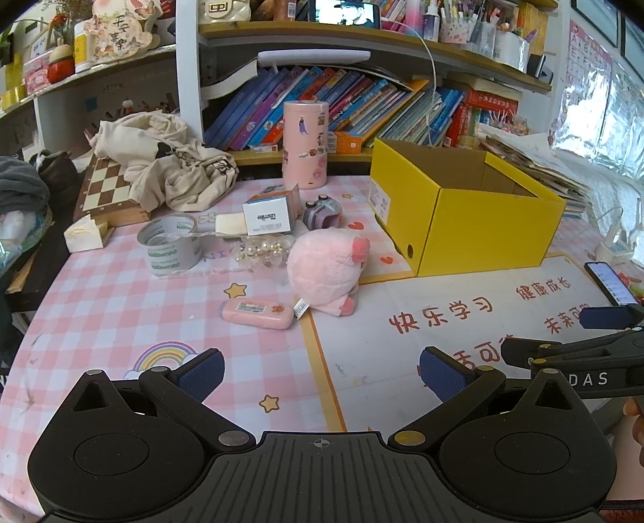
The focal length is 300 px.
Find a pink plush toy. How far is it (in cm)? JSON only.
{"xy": [326, 274], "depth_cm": 27.1}
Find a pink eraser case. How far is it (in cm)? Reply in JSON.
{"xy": [258, 313], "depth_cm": 27.9}
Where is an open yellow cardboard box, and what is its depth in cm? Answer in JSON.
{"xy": [479, 225], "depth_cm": 32.4}
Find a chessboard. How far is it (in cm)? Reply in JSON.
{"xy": [107, 189], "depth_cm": 40.9}
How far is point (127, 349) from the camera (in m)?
0.251
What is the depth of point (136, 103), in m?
0.605
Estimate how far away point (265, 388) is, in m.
0.237
